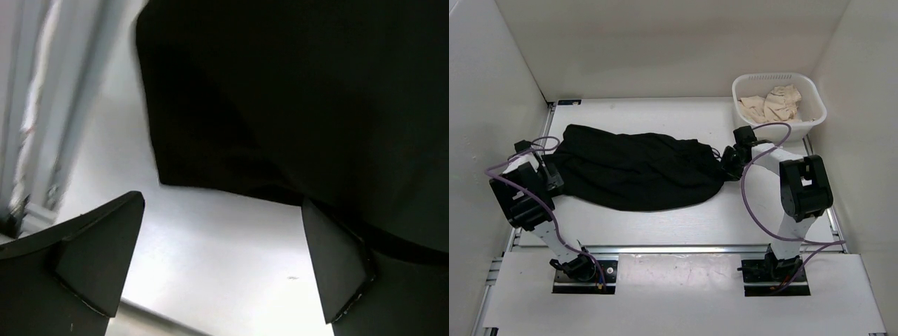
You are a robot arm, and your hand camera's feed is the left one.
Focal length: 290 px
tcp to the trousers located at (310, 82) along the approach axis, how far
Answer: 0.5in.
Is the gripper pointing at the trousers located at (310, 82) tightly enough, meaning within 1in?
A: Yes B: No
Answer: B
